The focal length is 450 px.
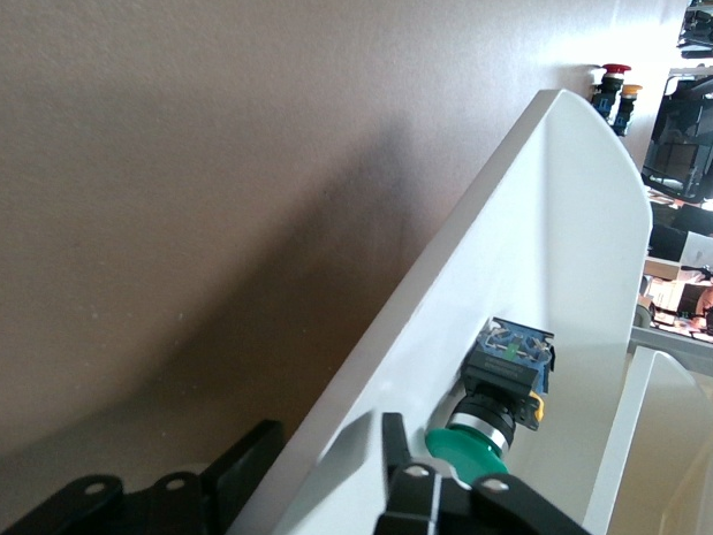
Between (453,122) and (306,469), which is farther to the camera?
(453,122)

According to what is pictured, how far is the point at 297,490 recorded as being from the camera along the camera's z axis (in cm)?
11.4

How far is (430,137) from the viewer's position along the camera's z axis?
0.29 metres

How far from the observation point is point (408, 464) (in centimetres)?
11.9

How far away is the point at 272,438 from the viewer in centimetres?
15.0

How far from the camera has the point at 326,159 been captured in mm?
221

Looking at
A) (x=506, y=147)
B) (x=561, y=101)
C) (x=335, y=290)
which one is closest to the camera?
(x=506, y=147)

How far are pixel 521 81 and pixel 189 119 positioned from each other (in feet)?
1.07

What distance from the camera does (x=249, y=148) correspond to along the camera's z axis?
0.18m

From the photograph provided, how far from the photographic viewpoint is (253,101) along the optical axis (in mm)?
180

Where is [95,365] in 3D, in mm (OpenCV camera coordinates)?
(-91, 34, 155)

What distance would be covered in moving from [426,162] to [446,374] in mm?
151

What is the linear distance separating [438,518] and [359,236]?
0.17 m

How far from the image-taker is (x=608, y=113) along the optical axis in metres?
0.57

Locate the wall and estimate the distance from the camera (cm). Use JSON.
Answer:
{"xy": [551, 220], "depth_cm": 27.6}

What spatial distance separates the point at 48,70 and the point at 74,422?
0.11m

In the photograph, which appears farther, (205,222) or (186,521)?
(205,222)

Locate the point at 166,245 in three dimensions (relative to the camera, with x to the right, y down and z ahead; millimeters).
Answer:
(-70, -8, 165)
